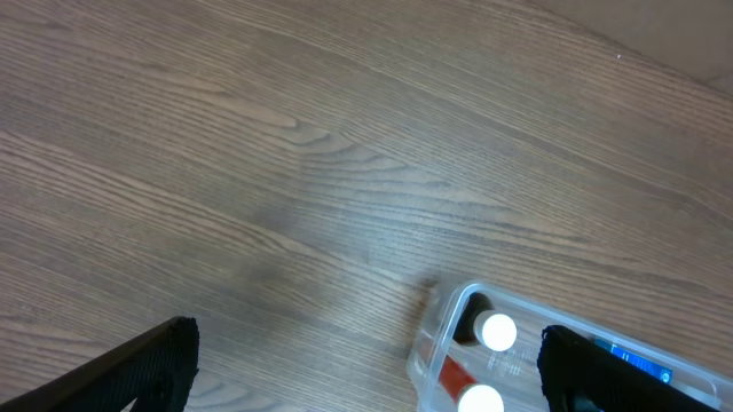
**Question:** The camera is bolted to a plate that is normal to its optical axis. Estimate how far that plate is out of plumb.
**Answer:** Roughly 81 degrees.

